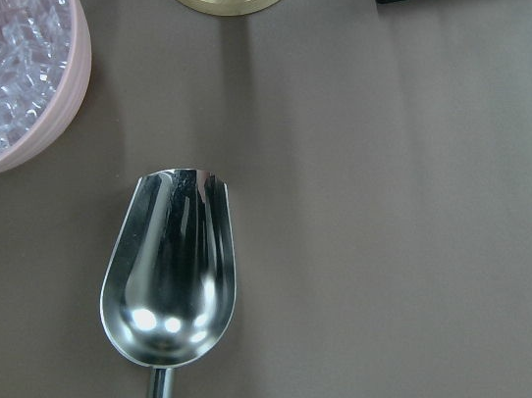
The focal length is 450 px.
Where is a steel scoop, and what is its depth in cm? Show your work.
Position in the image: (170, 285)
Opposite edges: (103, 283), (235, 283)
Size in pixels = 235 - 103 = 132 px
Actual size: about 9.5 cm
Distance = focal length * actual size / size in pixels = 450 * 9.5 / 132 = 32.4 cm
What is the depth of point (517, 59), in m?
0.375
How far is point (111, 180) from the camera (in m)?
0.375
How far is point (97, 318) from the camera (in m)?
0.361
